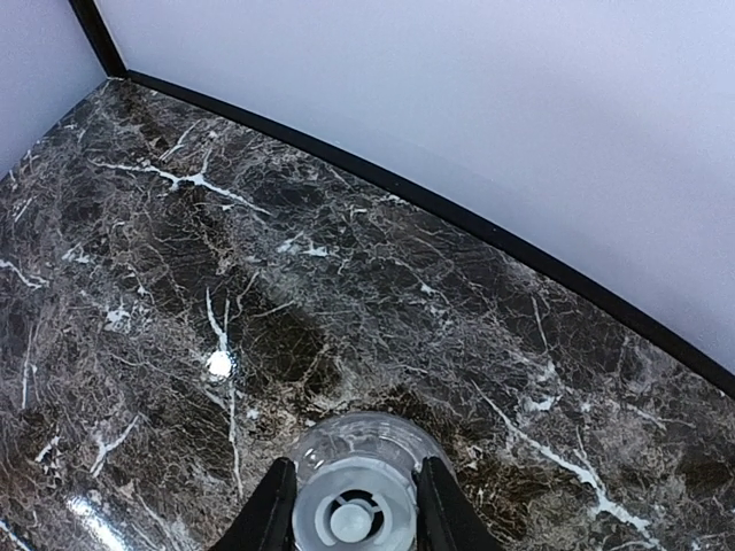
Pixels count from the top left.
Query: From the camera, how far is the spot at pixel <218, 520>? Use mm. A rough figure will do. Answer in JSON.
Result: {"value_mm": 233}
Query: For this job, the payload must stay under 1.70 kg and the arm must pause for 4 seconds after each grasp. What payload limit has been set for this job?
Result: The payload must stay under 1.70 kg.
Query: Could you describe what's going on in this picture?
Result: The camera looks down on a dark, glossy marble-patterned surface with pale veins, bordered by a plain pale wall. At the bottom edge, two black gripper fingers sit on either side of a round, whitish, partly see-through object. A few bright reflections show on the surface.
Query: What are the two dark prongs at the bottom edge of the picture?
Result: They look like the fingers of the gripper that the camera is mounted on.
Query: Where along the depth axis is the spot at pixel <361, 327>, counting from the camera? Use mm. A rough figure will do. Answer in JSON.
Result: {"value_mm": 298}
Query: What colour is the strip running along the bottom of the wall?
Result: Black.
